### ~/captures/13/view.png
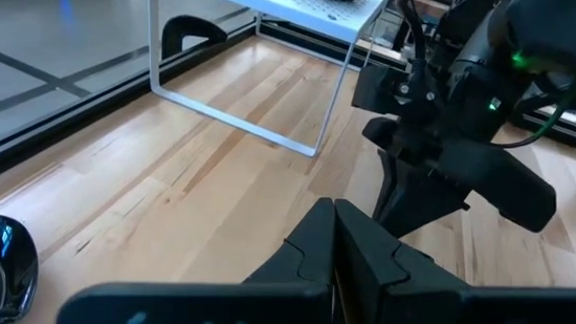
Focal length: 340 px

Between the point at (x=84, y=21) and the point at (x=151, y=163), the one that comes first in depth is the point at (x=151, y=163).
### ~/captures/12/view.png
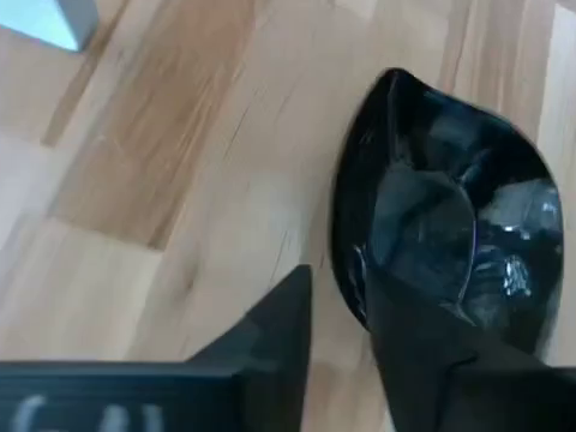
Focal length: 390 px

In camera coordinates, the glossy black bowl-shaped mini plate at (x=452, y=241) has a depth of 107 mm.
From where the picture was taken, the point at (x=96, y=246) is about 110 mm away.
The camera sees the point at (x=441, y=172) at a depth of 112 mm.
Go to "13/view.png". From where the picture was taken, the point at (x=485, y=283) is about 305 mm away.
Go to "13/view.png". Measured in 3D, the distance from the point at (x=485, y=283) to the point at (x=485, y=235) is 68 mm.
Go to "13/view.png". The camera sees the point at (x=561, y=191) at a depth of 452 mm.
